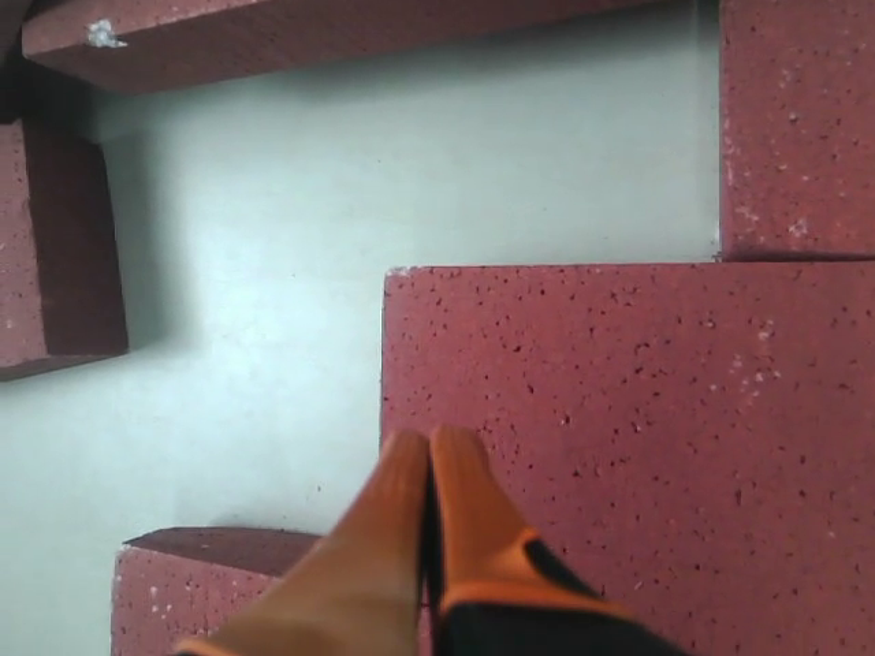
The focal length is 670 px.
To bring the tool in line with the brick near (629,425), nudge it right.
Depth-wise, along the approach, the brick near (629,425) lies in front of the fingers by 8.3 cm.
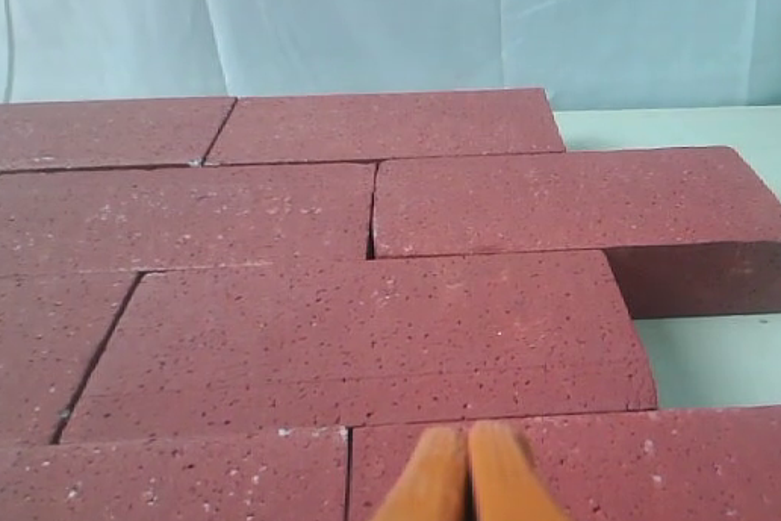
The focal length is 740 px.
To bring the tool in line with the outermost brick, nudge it right.
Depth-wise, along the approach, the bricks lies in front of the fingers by 20.5 cm.
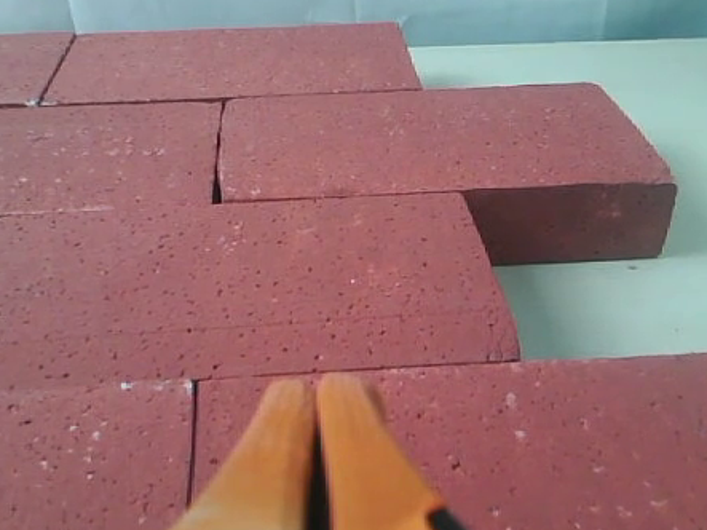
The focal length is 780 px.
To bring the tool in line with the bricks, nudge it left.
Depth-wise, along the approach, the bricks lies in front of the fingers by 20.6 cm.
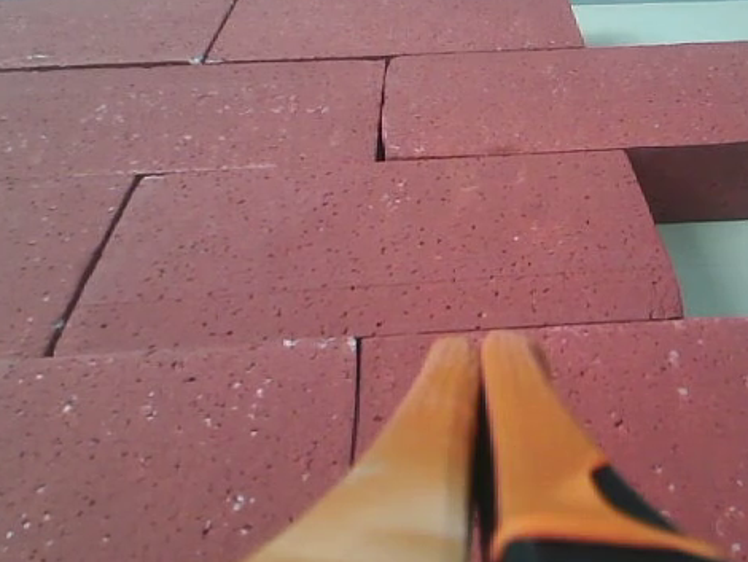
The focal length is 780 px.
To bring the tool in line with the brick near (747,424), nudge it right.
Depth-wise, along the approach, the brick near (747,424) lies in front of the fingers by 11.1 cm.
